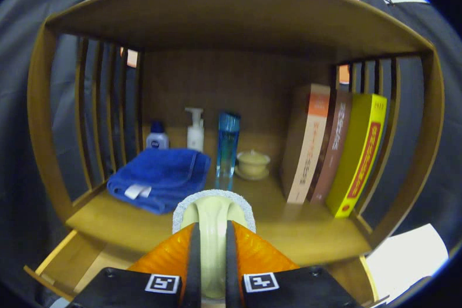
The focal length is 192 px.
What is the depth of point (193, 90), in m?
0.509
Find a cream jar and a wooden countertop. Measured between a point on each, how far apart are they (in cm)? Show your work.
Cream jar: pixel (253, 163), depth ~ 45.7 cm
Wooden countertop: pixel (294, 232), depth ~ 28.8 cm
Gap across the image ~ 13.6 cm
Depth gap = 45.7 - 28.8 = 16.9 cm
Distance = sqrt(gap across the image**2 + depth gap**2) = sqrt(13.6**2 + 16.9**2) = 21.7 cm
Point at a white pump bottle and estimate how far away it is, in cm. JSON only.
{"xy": [195, 130], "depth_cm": 50.1}
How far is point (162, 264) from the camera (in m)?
0.078
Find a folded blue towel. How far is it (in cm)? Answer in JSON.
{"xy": [159, 176], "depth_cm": 35.3}
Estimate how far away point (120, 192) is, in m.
0.340
